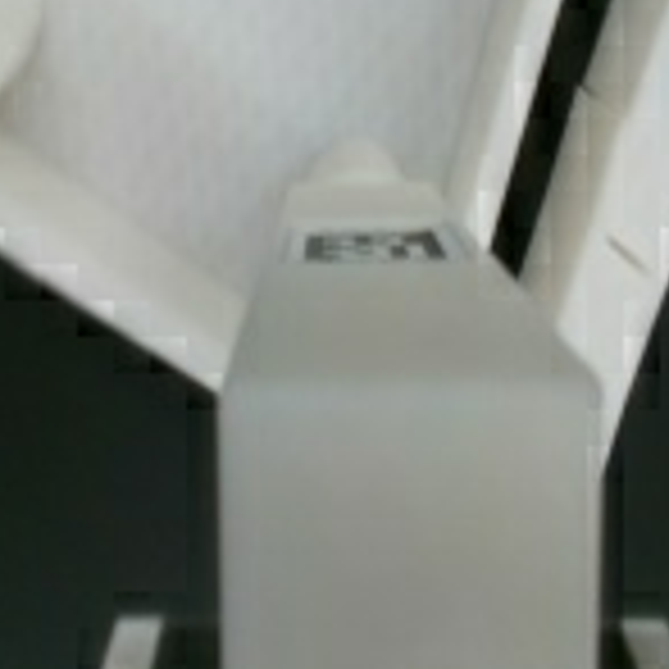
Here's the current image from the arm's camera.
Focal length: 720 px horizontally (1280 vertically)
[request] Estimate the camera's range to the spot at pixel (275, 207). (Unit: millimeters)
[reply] 193 millimeters
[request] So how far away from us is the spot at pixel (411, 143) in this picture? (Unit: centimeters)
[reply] 19.1 centimeters
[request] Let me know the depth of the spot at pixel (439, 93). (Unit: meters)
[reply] 0.189 meters
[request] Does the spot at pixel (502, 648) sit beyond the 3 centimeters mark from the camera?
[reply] yes
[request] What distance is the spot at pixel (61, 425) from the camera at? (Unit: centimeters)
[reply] 20.4 centimeters
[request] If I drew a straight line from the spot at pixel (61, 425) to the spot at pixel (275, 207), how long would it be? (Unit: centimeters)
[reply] 7.0 centimeters
